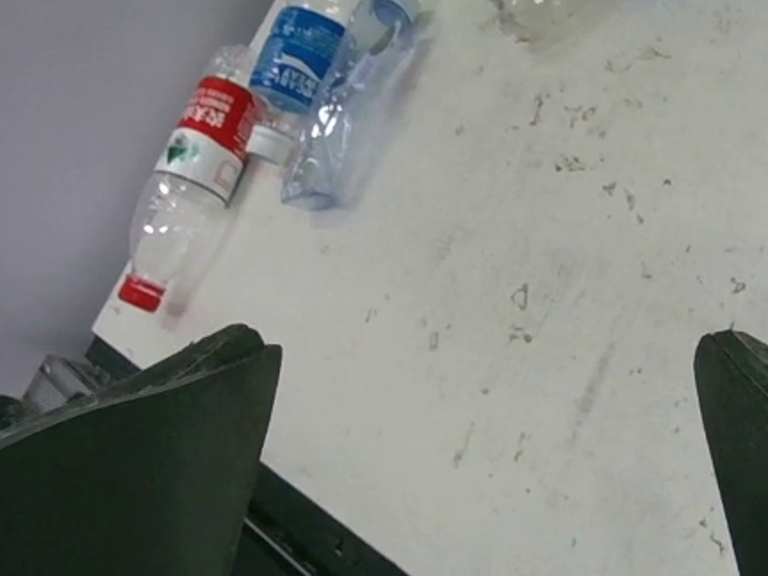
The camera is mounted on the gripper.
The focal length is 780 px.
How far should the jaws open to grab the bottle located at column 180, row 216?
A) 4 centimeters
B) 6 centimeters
B
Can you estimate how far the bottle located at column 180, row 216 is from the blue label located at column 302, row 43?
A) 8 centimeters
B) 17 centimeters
B
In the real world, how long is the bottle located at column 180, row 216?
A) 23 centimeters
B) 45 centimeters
A
